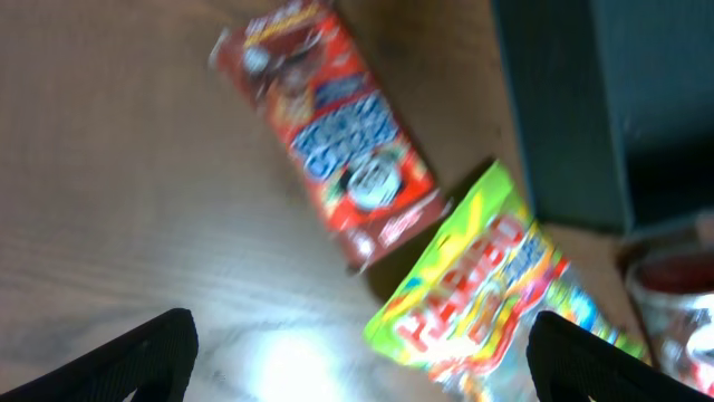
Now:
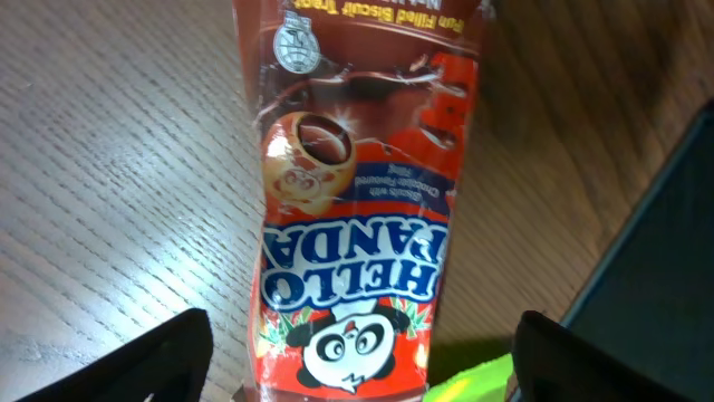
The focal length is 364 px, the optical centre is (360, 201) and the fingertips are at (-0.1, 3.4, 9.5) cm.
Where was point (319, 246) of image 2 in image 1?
[319, 137]
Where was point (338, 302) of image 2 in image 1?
[348, 160]
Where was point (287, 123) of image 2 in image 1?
[271, 91]
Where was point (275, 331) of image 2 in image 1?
[329, 192]
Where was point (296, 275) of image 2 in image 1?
[318, 156]
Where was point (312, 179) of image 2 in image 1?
[296, 107]
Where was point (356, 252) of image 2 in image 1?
[340, 132]
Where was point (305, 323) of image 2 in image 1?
[339, 179]
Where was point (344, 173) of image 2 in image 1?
[308, 97]
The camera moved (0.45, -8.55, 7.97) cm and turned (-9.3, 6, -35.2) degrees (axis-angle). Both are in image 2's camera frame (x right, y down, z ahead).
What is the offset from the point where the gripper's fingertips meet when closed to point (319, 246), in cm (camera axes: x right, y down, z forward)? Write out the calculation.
Same point in image 1: (319, 137)
Lens distortion: small
With the camera's turn undone = (319, 137) rotated by (9.3, -6, 35.2) degrees = (345, 52)
Parallax in y = 52 - 246 = -194 px
Pixels from centre = 52 - 201 = -149 px
Depth = (focal length × move down - pixels from centre × move ahead) / parallax = (364 × (-8.55) - (-149) × 7.97) / (-194) = (-3112.2 - (-1187.53)) / (-194) = -1924.67 / (-194) = 9.9 cm
Right of the camera = (x - centre x) × depth / focal length = (319 - 360) × 9.9 / 364 = -1.1 cm
Down from the camera = (y - centre y) × depth / focal length = (246 - 201) × 9.9 / 364 = 1.2 cm
From the fingertips = (right, down, depth) - fingertips = (-1.1, 1.2, 9.9) - (-0.1, 3.4, 9.5) = (-1.0, -2.2, 0.4) cm
Between the fingers? maybe
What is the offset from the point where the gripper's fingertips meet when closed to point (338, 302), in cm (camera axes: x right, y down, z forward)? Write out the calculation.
Same point in image 1: (348, 160)
Lens distortion: small
With the camera's turn undone = (348, 160) rotated by (9.3, -6, 35.2) degrees = (356, 91)
Parallax in y = 91 - 302 = -211 px
Pixels from centre = 91 - 201 = -110 px
Depth = (focal length × move down - pixels from centre × move ahead) / parallax = (364 × (-8.55) - (-110) × 7.97) / (-211) = (-3112.2 - (-876.7)) / (-211) = -2235.5 / (-211) = 10.6 cm
Right of the camera = (x - centre x) × depth / focal length = (338 - 360) × 10.6 / 364 = -0.6 cm
Down from the camera = (y - centre y) × depth / focal length = (302 - 201) × 10.6 / 364 = 2.9 cm
From the fingertips = (right, down, depth) - fingertips = (-0.6, 2.9, 10.6) - (-0.1, 3.4, 9.5) = (-0.5, -0.5, 1.1) cm
Between the fingers? maybe
